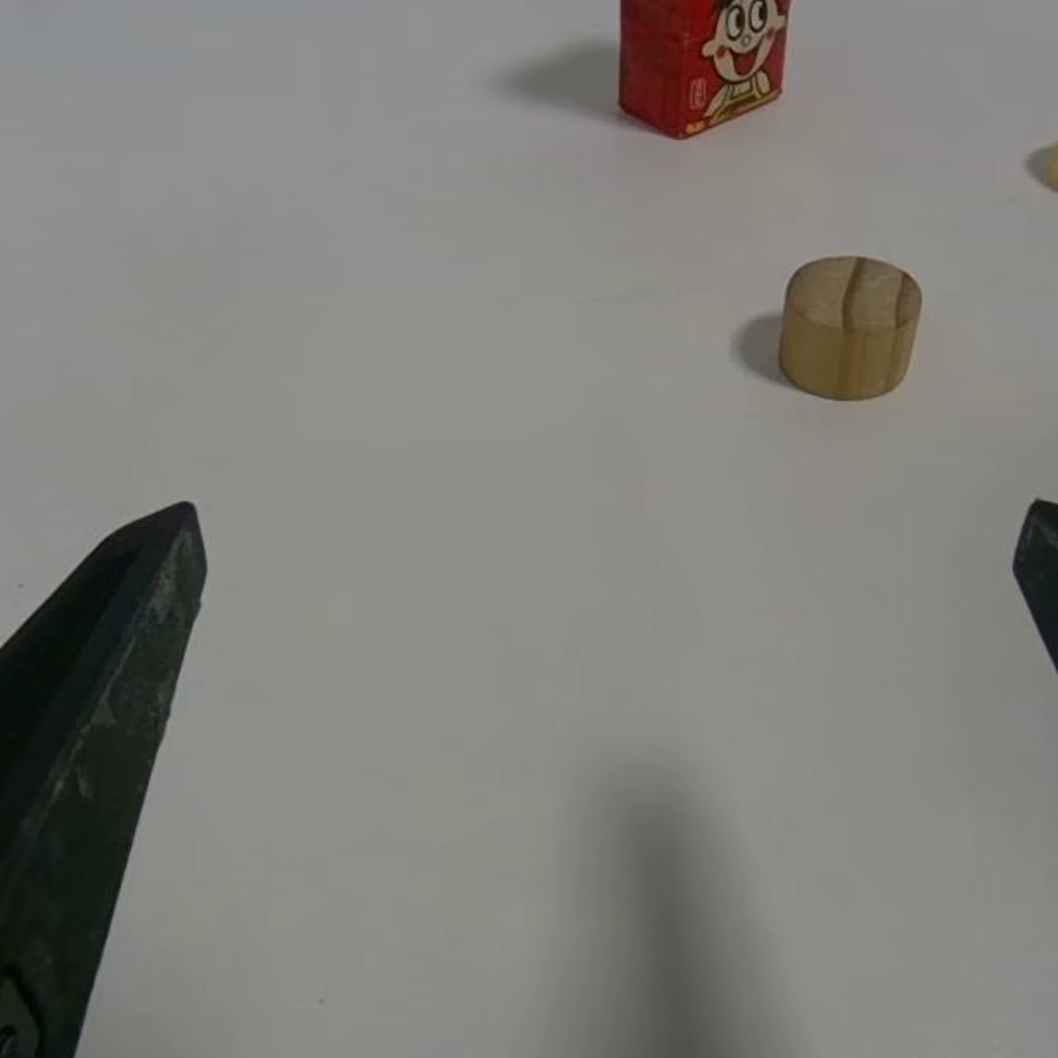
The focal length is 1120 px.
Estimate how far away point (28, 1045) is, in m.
0.076
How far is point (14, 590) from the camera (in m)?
0.245
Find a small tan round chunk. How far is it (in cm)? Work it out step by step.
Location: (853, 298)
Opposite edges: (841, 397), (857, 258)
Apparent size = sqrt((857 - 841)^2 + (397 - 258)^2) = 140 px
Actual size: about 3.5 cm
Distance from the camera = focal length * actual size / apparent size = 1120 * 3.5 / 140 = 28.0 cm
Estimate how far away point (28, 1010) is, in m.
0.077
